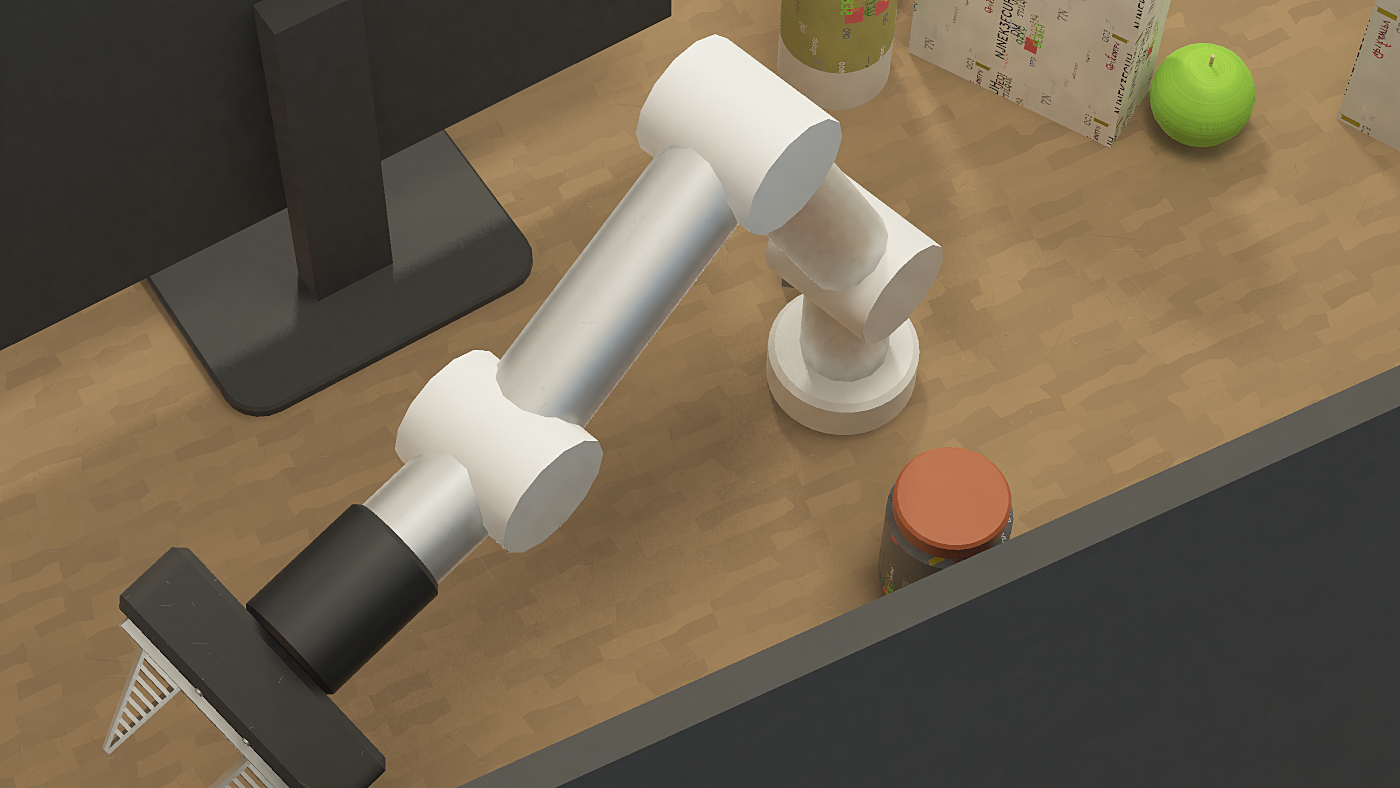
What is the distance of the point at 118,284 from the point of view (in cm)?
180.5

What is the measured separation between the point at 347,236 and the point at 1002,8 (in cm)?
44.7

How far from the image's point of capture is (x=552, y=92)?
1.998m

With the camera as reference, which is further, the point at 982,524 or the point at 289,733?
the point at 982,524

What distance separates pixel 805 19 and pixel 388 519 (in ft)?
1.906

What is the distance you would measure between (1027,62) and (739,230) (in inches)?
8.66

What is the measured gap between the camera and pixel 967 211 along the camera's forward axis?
76.92 inches

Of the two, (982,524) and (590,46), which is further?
(590,46)

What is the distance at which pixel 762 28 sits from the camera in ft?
6.660

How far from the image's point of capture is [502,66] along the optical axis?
1.865 m

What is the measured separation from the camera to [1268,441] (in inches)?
57.45

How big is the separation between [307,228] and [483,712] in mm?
317

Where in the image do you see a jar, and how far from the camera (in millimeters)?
(942, 515), 1724 millimeters

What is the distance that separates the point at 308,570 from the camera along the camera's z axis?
4.838ft

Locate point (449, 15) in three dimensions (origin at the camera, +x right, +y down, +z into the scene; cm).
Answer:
(-15.0, -22.7, 179.2)

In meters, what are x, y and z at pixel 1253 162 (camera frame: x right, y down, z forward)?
(0.366, -0.153, 1.979)

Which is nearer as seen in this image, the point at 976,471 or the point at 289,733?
the point at 289,733

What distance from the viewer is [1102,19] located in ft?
6.188
